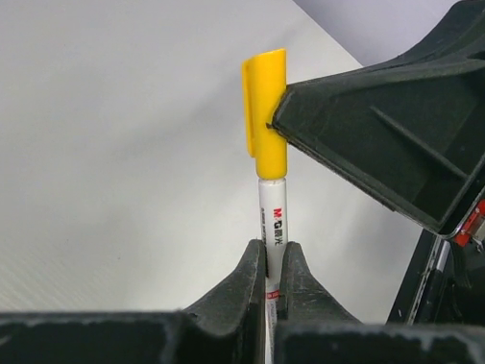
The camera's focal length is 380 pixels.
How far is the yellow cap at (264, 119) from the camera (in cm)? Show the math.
Real span: about 3.9 cm
Edges: (264, 54), (265, 179)
Apparent span = sqrt((265 - 264)^2 + (179 - 54)^2) = 125 px
Depth = focal length * real span / apparent span = 380 * 3.9 / 125 = 11.9 cm
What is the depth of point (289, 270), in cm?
11.0
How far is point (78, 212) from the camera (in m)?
0.283
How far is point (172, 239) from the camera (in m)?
0.310
